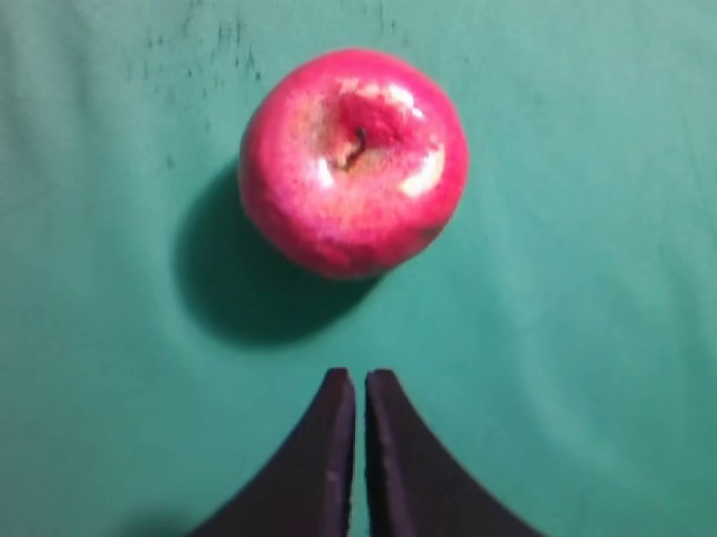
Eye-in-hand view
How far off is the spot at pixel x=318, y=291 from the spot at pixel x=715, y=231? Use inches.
5.6 inches
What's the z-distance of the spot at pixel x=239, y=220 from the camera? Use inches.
8.5 inches
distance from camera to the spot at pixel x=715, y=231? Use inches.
9.5 inches
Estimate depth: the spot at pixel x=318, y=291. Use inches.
8.6 inches
